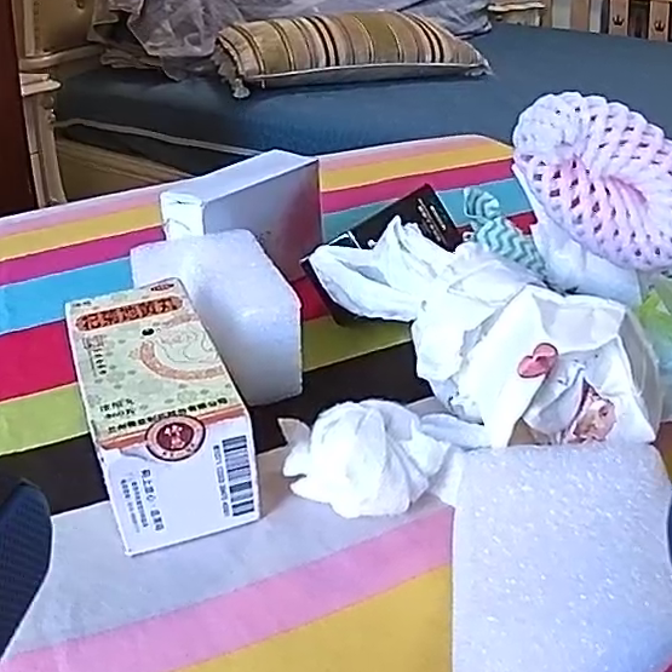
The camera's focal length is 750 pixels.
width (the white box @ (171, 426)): 49 mm.
